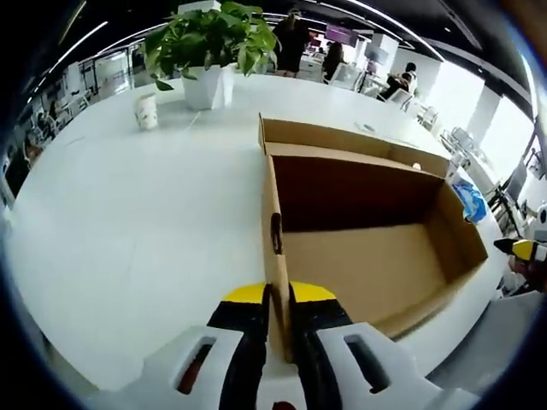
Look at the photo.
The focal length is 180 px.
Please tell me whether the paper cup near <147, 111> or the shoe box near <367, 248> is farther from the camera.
The paper cup is farther.
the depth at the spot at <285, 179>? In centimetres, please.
Approximately 16.9cm.
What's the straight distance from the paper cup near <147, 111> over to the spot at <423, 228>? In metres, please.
My estimate is 0.616m.
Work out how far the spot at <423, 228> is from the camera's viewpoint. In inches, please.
About 9.3in.
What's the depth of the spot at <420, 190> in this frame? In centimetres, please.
Estimated at 20.5cm.
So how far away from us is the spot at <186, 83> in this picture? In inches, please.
13.2in from the camera.
